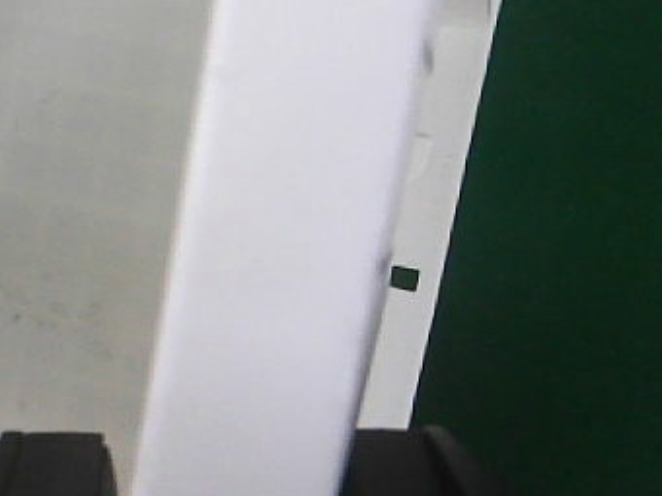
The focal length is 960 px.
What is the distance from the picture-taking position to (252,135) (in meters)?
0.076

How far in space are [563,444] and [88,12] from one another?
0.237 meters

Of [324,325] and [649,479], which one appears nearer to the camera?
[324,325]

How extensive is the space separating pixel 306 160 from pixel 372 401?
0.172 meters

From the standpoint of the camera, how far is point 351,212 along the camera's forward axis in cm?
7.7

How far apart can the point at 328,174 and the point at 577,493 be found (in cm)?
33.0

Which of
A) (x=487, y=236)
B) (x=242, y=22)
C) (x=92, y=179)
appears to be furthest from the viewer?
(x=487, y=236)

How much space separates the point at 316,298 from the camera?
0.078 metres

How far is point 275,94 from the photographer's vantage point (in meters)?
0.076

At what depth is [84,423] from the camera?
32.0 centimetres

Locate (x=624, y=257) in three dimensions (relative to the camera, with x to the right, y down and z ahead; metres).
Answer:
(0.104, 0.004, 0.361)

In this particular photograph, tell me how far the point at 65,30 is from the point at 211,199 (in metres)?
0.256

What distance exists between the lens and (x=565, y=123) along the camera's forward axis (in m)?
0.357

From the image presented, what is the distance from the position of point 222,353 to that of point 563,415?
12.78 inches

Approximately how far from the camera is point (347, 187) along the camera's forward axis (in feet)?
0.253

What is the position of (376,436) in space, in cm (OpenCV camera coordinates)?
(0.5, 2.1, 10.8)

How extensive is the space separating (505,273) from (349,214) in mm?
311

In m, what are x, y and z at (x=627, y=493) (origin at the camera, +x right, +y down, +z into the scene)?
(0.110, 0.092, 0.380)

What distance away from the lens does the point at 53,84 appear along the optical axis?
31.5 cm

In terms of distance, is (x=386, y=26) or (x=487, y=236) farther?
(x=487, y=236)

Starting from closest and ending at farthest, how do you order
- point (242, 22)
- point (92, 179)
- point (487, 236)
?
point (242, 22), point (92, 179), point (487, 236)

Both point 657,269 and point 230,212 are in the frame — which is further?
point 657,269

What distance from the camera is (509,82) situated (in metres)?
0.363
